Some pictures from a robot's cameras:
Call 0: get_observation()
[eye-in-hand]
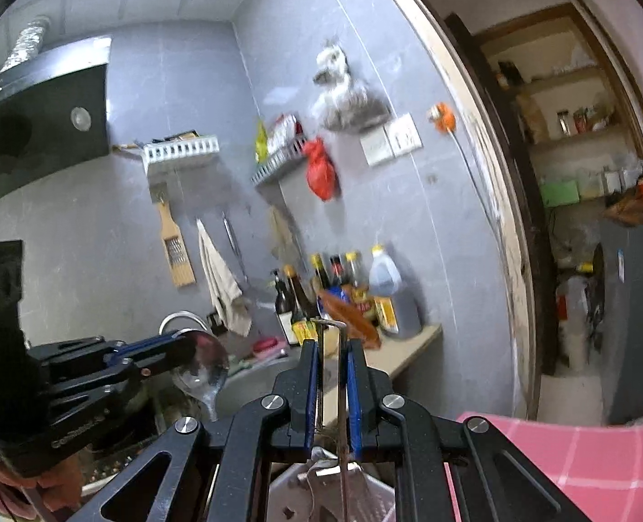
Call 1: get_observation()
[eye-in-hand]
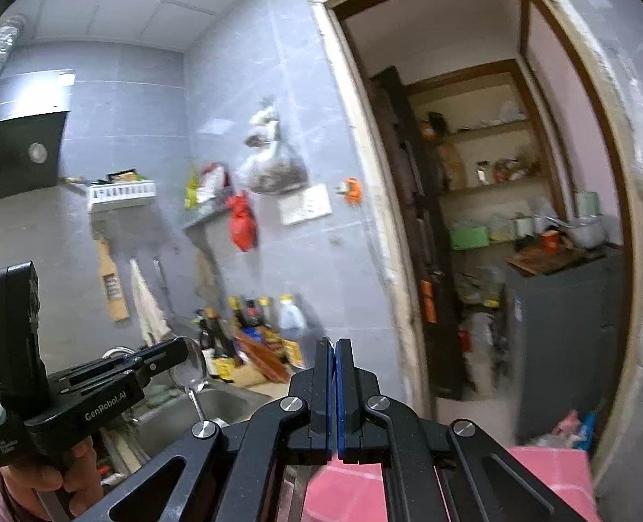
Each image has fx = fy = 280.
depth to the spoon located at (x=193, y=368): 207 mm
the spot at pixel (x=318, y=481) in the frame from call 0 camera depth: 176 mm
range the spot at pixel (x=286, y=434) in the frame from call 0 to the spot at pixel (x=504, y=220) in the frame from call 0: 623 mm
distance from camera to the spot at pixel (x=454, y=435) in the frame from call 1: 60 mm
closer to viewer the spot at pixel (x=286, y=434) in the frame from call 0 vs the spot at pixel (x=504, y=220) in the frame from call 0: The spot at pixel (x=286, y=434) in the frame from call 0
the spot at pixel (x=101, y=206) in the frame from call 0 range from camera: 678 mm
